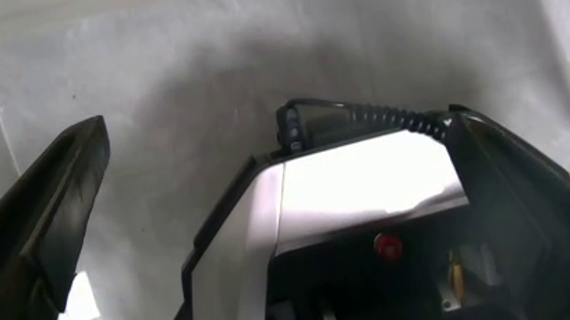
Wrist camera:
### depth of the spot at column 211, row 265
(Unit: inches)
18.1 in

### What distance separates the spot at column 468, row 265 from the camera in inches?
20.9 in

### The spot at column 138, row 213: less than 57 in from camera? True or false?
true

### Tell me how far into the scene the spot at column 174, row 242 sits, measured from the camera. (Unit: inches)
27.9 in

